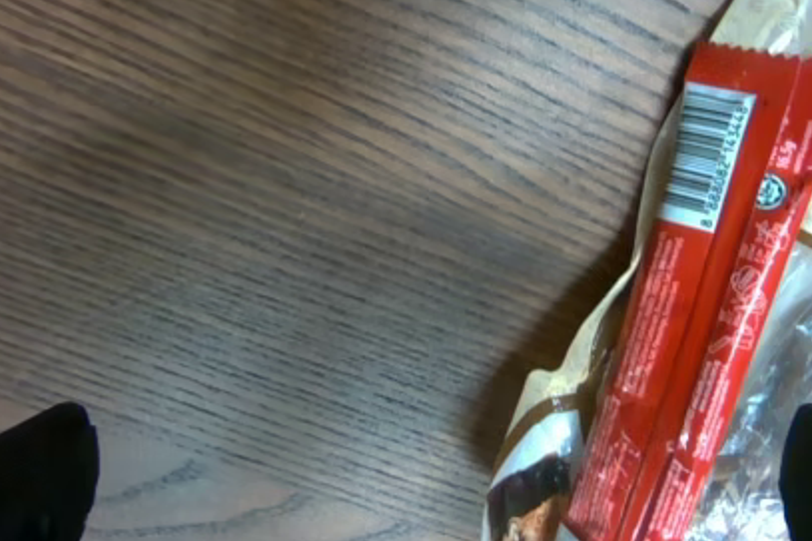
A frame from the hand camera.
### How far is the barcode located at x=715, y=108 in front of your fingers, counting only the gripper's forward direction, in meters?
0.073

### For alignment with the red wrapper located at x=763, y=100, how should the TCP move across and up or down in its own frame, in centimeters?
7.5 to the right, 3.1 up

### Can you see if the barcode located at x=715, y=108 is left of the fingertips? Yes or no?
No

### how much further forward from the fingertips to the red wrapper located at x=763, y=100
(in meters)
0.069

